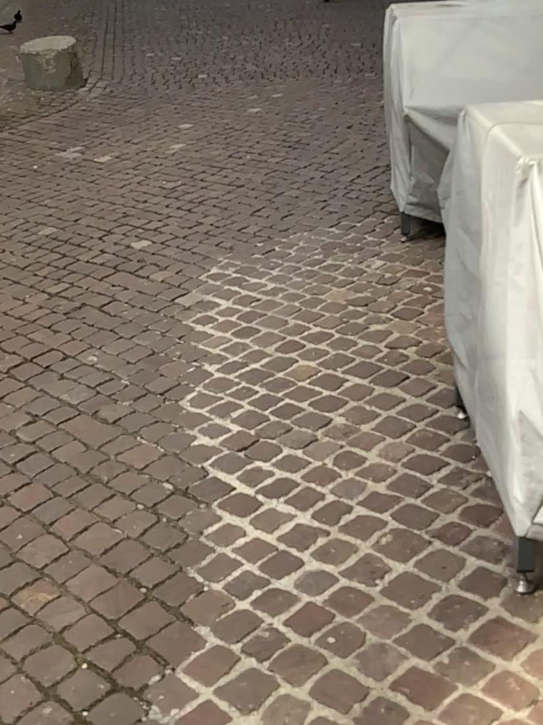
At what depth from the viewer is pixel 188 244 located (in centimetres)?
474

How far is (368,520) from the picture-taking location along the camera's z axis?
2.65 m

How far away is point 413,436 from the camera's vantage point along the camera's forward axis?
3023mm

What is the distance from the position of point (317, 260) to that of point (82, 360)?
1.17 metres

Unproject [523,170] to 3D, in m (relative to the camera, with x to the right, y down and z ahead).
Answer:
(0.51, -0.39, 2.11)

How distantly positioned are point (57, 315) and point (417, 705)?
250 centimetres

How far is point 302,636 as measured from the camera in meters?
2.28

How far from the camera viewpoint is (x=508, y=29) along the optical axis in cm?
435

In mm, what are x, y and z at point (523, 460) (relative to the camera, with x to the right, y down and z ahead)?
(523, 202, 2251)

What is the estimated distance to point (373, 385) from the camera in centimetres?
334

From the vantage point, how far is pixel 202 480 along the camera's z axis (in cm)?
291

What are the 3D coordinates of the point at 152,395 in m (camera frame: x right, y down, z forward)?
(-0.38, 0.11, 3.42)

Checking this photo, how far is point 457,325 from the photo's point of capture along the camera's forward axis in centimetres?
275

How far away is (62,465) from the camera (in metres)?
3.06
